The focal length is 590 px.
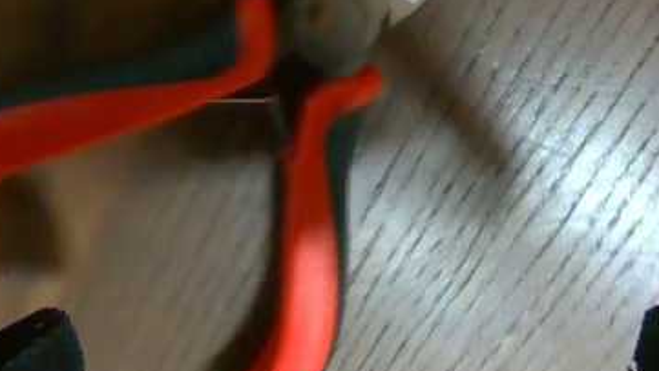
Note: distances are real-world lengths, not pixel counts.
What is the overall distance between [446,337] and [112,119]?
0.08 metres

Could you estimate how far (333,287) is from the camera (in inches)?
4.10

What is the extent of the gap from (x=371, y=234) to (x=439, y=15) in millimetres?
42

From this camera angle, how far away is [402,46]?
9.8 centimetres

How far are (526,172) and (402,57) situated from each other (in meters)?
0.03

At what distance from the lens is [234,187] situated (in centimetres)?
10.7

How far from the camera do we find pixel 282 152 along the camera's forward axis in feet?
0.32

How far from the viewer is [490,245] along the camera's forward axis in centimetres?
11.7

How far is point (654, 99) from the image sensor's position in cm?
10.6

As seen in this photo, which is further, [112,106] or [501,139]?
[501,139]

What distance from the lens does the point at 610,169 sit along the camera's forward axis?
0.366 ft

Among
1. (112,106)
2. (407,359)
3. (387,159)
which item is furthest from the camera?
(407,359)

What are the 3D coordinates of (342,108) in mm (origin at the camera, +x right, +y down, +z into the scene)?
(2, -12, 90)

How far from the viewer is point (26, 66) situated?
94 millimetres

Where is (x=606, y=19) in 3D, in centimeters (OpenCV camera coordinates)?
(4.8, -2.9, 9.8)

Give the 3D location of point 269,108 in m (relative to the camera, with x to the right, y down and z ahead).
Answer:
(-0.010, -0.013, 0.098)

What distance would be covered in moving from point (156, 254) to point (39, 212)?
0.02 meters

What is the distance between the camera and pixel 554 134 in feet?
0.35

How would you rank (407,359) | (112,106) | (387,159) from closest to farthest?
(112,106) < (387,159) < (407,359)

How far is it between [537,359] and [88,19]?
0.369 ft

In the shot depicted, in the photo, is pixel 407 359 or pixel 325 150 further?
pixel 407 359

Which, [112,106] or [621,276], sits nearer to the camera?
[112,106]
